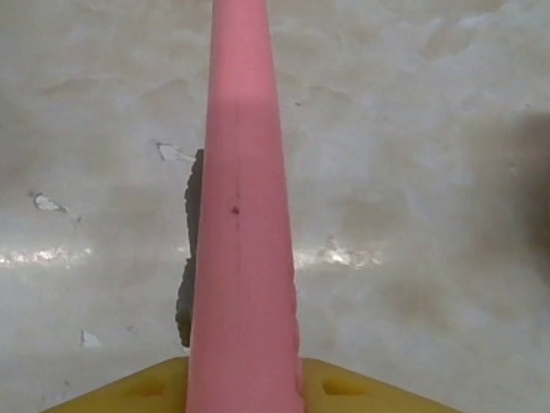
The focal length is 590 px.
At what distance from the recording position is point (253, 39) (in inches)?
4.15

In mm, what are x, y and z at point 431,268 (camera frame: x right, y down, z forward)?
(66, 26, 258)

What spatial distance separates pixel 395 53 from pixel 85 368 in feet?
0.604

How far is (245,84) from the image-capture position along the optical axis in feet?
0.320

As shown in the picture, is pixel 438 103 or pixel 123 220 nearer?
pixel 123 220

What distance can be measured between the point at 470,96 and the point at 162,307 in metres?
0.164

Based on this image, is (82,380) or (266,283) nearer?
(266,283)

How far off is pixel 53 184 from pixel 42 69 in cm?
4.6

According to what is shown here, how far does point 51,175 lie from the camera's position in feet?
0.732

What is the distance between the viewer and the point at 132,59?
0.766ft

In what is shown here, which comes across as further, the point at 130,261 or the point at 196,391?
the point at 130,261

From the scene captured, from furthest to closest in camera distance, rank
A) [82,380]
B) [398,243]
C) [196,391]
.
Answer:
[398,243] > [82,380] > [196,391]

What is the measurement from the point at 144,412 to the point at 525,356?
23.1 centimetres

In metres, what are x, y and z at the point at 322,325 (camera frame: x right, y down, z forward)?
(0.019, 0.048, 0.244)

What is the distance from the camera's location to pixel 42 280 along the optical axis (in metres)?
0.220

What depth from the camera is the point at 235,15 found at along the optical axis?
109 millimetres

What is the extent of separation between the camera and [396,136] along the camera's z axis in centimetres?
25.9

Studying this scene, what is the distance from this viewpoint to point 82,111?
22.8 centimetres

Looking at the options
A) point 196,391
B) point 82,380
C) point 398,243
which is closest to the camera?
point 196,391

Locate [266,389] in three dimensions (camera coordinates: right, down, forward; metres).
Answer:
(-0.001, 0.021, 0.068)

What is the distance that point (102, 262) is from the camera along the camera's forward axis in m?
0.226

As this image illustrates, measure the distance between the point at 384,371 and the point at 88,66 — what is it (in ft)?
0.569

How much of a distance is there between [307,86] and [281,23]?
0.029 m
